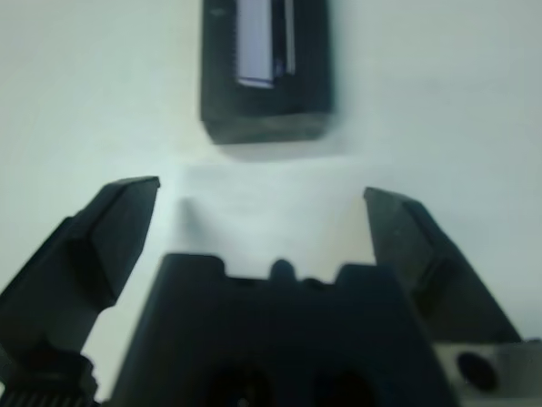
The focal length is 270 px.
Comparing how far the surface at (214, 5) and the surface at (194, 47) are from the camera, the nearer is the surface at (214, 5).
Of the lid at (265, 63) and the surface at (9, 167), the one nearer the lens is the lid at (265, 63).
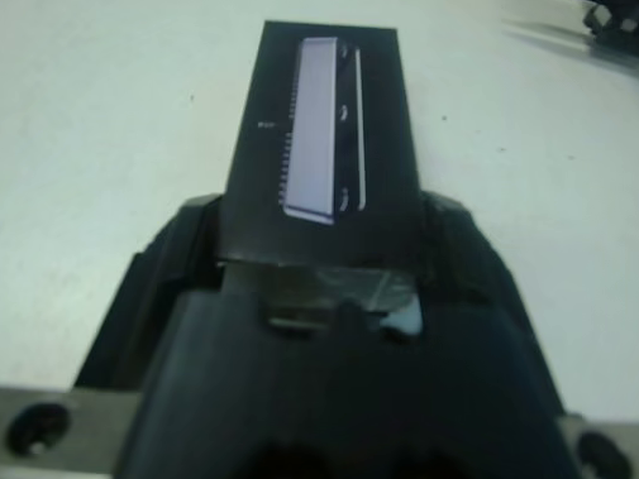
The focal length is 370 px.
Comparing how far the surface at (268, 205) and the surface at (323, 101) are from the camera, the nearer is the surface at (268, 205).
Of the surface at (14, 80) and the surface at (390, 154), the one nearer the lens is the surface at (390, 154).
